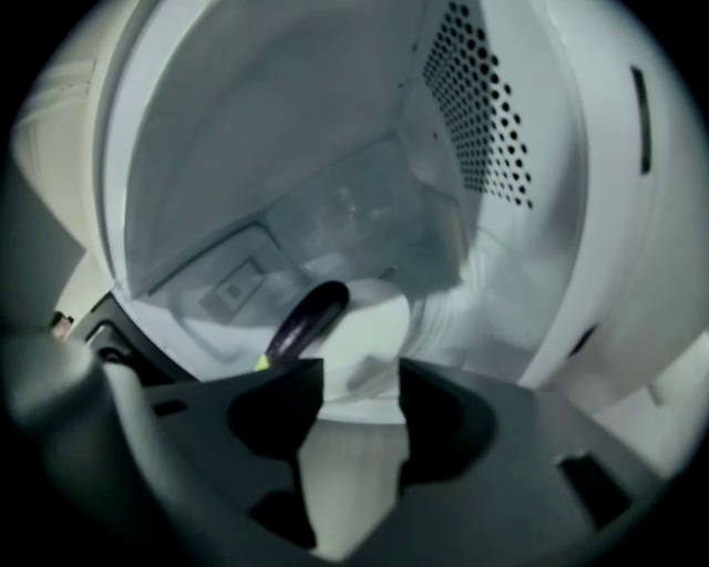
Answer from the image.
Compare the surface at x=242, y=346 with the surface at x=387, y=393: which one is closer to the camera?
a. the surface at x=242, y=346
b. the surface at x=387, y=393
b
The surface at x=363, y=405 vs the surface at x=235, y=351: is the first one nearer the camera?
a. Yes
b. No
a
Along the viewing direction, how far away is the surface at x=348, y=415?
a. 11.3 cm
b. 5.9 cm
a
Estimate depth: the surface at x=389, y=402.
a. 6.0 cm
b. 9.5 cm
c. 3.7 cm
b
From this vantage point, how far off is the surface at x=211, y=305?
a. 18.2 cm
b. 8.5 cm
a
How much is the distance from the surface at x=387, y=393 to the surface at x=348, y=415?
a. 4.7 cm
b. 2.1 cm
a
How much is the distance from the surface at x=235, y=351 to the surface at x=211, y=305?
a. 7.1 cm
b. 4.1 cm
a
